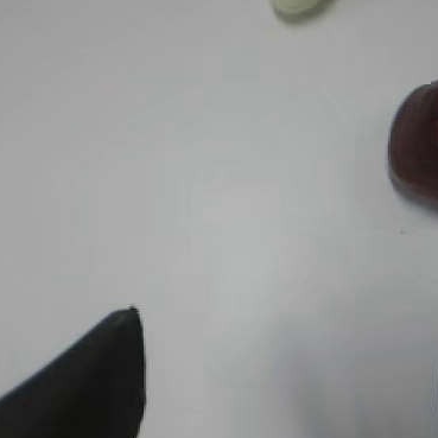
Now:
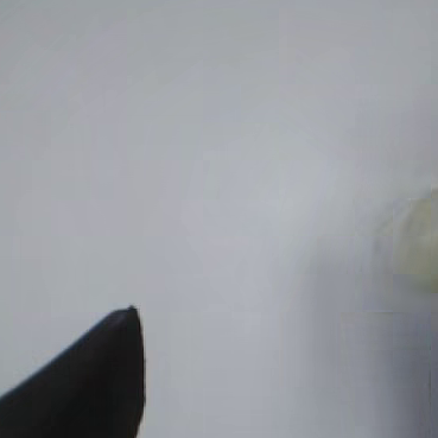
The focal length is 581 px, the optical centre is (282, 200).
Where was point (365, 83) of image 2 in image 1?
out of view
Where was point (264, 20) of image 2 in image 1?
out of view
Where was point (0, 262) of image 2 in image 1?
out of view
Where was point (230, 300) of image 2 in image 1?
[130, 68]
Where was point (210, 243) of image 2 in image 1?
[102, 23]
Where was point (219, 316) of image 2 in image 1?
[120, 84]
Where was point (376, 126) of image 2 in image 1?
out of view
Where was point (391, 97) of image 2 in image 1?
out of view
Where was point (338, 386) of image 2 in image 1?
[247, 119]
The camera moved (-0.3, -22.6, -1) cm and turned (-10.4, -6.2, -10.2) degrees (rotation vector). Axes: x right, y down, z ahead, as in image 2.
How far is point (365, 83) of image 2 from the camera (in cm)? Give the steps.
In image 1: out of view, so can't triangulate
Depth by eye ≈ 36.5 cm
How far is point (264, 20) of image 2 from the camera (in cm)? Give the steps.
In image 1: out of view, so can't triangulate
Depth by eye ≈ 37.8 cm
